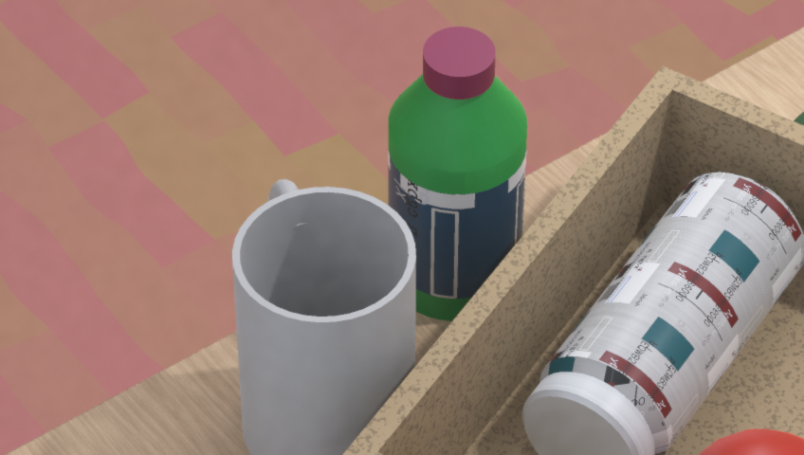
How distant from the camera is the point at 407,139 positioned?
1.259 m

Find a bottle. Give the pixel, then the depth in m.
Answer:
(457, 169), 1.253 m

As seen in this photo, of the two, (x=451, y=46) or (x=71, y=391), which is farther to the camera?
(x=71, y=391)

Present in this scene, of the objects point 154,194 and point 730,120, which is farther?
point 154,194

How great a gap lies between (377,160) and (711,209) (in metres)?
0.969

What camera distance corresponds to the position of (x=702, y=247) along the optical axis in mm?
1265

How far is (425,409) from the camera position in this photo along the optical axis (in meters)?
1.204

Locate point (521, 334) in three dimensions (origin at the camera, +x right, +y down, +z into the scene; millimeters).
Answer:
(50, 45, 1270)

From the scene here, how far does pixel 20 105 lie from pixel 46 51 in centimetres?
6.1

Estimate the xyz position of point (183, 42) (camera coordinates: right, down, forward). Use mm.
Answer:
(-168, -143, 2324)

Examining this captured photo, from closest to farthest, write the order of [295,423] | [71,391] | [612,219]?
1. [295,423]
2. [612,219]
3. [71,391]

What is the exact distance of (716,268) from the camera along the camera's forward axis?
1260 mm

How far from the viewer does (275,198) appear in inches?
48.22

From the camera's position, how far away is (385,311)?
3.901 ft

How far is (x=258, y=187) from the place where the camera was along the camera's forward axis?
221.9 cm

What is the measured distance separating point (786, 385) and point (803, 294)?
0.054m

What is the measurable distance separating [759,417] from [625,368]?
89 millimetres

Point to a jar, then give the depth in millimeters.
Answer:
(667, 322), 1239 millimeters

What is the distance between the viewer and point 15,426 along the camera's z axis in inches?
81.27
